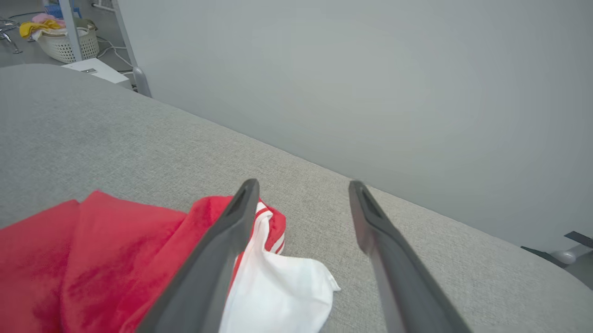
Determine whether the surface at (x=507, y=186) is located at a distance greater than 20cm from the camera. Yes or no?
yes
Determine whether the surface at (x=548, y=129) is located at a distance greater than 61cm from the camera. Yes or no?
no
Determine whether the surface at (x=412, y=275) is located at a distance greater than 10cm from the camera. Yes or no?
no
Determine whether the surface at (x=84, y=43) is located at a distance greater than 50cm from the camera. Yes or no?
yes
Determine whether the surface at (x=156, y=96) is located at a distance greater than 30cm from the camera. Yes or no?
yes
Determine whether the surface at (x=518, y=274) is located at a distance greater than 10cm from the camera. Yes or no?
yes
